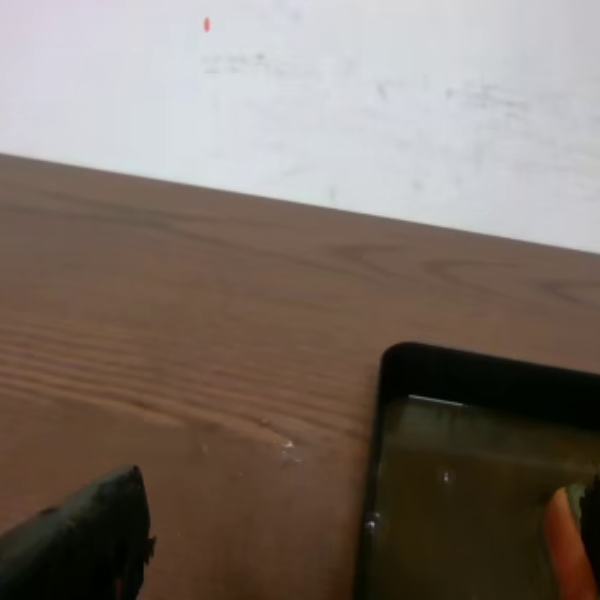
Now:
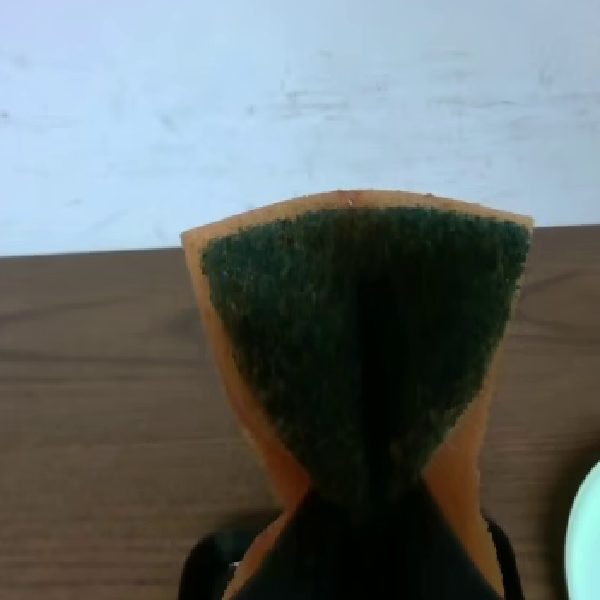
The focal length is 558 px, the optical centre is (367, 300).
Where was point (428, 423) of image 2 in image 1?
moved
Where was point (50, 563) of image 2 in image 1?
[229, 364]
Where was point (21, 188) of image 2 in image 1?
[241, 124]
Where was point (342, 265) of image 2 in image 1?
moved
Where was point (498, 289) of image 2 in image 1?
moved
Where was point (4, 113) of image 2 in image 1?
[261, 56]
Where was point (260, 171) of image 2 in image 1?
[437, 152]
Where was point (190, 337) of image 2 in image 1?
[354, 262]
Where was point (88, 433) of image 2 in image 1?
[264, 296]
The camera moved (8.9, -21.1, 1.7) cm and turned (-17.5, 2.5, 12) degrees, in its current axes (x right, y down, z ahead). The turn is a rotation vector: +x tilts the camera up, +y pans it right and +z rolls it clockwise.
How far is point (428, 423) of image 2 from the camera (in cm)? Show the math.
Same point in image 1: it moved, so can't triangulate
Depth ≈ 7.7 cm
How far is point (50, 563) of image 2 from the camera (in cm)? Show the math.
Same point in image 1: (229, 364)
Lens distortion: small
Corrected for the turn = (229, 364) rotated by (17.5, -2.5, -12) degrees = (201, 224)
Parallax in y = 224 - 563 = -339 px
Pixels from centre = 224 - 300 = -76 px
Depth = (focal length × move down - pixels from centre × move ahead) / parallax = (558 × (-21.1) - (-76) × 1.7) / (-339) = (-11773.8 - (-129.2)) / (-339) = -11644.6 / (-339) = 34.3 cm
